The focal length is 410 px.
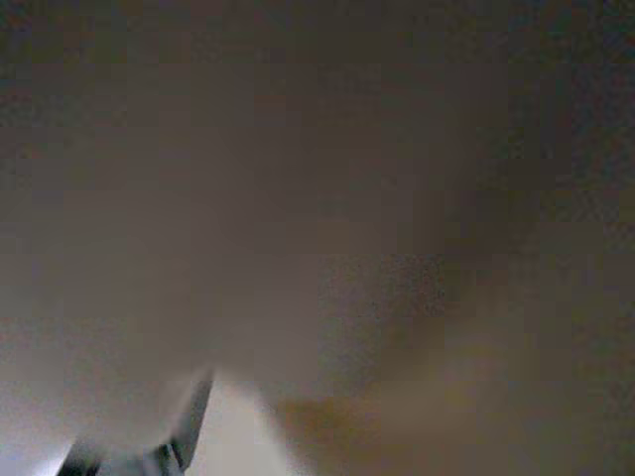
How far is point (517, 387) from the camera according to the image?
96 mm

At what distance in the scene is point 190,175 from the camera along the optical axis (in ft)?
0.302

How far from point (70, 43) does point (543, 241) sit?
11.1 centimetres

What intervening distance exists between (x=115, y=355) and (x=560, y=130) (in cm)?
11.2

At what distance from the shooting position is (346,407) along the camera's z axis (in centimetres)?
10.7

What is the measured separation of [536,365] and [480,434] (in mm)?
21

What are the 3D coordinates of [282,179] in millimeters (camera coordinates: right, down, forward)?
(-9, -13, 91)

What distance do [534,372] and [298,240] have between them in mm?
64

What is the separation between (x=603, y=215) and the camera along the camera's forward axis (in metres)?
0.088

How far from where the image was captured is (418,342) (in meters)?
0.101

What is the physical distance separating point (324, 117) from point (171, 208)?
0.042 m

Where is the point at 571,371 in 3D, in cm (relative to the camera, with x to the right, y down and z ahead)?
(5.8, 3.1, 9.3)

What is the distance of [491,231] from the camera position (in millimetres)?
92

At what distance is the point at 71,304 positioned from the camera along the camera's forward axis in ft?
0.335

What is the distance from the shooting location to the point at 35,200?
9.4cm

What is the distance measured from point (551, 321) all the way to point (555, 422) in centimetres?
2.3

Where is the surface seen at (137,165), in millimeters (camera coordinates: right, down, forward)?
(-42, -16, 92)

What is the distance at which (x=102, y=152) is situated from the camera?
0.091m
